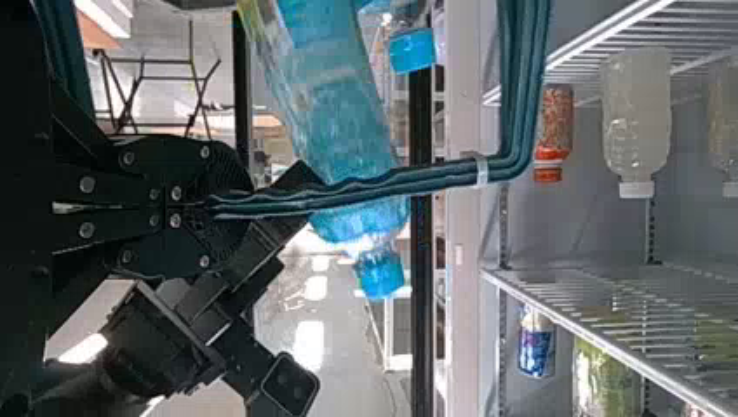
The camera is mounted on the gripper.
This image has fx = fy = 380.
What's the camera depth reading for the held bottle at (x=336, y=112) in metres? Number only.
0.181

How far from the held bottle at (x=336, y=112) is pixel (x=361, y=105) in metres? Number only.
0.012

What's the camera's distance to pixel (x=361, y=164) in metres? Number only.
0.183

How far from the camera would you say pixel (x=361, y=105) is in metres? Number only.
0.183

